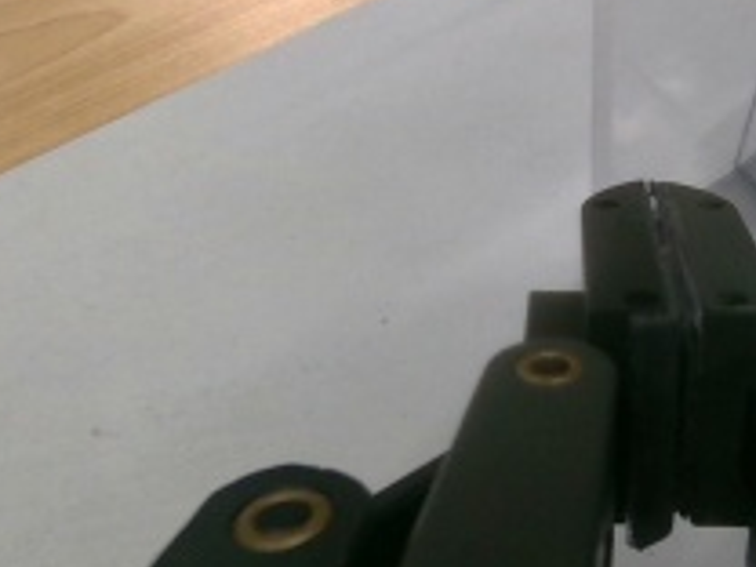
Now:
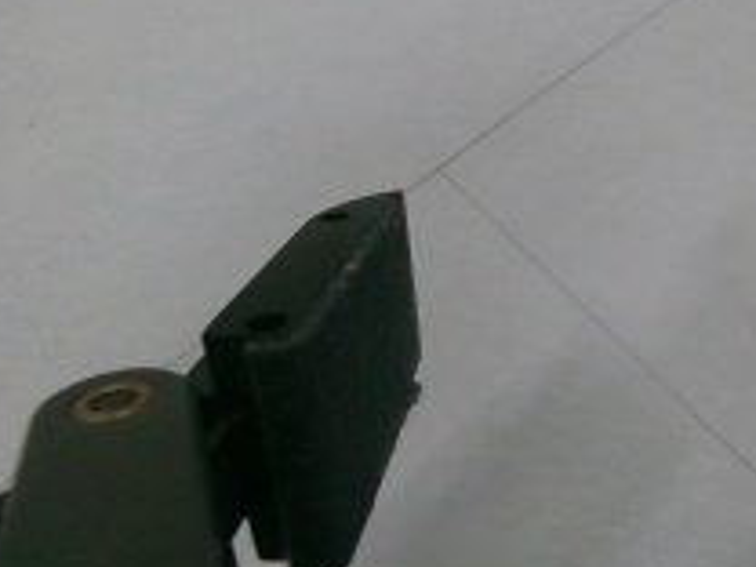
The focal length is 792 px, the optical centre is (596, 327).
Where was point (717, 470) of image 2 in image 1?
out of view
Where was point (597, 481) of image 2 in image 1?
out of view
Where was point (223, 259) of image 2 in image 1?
out of view
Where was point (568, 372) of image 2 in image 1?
out of view
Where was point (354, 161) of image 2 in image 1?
out of view
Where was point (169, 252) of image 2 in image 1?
out of view
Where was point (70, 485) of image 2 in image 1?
on the gripper
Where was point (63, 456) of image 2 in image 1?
on the gripper
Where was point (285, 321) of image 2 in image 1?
on the gripper
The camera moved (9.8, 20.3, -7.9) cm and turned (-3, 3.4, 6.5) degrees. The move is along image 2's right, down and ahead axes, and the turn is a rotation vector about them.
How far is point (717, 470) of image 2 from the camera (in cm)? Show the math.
Match in image 1: out of view, so can't triangulate
Depth ≈ 13.2 cm
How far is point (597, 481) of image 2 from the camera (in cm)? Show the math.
Match in image 1: out of view, so can't triangulate
Depth ≈ 13.1 cm
